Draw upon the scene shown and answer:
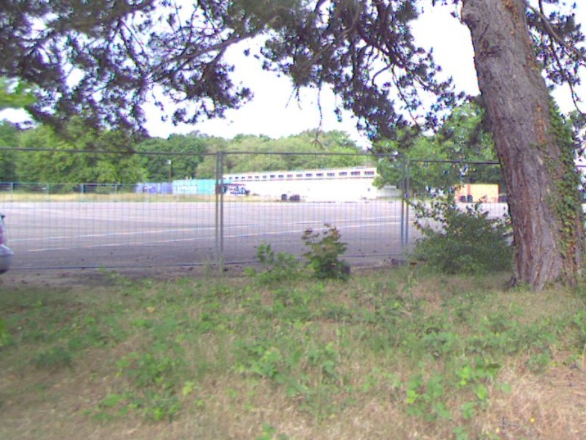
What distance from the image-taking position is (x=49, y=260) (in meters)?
15.6

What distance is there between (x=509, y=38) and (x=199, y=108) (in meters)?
7.36

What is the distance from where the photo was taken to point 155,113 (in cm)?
1455

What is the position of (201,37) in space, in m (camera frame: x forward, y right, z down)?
(13.92, -1.47, -2.95)

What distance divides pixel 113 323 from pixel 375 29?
9165mm

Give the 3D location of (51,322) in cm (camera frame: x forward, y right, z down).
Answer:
(832, -224, 93)

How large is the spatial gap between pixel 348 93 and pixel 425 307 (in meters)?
8.95

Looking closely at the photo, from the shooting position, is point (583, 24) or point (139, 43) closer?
point (583, 24)

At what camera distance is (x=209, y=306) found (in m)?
8.36

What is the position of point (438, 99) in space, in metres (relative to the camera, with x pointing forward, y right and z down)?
(15.14, 2.77, -2.22)

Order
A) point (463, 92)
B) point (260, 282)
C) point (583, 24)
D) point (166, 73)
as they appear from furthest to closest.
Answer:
point (463, 92) > point (166, 73) > point (583, 24) > point (260, 282)

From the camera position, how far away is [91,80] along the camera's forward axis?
1357 centimetres

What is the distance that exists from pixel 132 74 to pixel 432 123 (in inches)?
236

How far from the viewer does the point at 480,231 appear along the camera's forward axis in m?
13.5

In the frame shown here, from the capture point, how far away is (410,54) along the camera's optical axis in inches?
621

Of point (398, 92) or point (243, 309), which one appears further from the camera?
point (398, 92)

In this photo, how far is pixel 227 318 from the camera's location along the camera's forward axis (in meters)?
7.03

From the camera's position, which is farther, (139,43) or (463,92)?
(463,92)

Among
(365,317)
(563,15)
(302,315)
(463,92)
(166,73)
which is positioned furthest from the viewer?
(463,92)

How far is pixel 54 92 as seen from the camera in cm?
1311

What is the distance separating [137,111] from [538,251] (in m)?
7.43

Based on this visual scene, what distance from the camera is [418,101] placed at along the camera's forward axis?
15624mm

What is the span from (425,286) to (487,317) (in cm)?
297
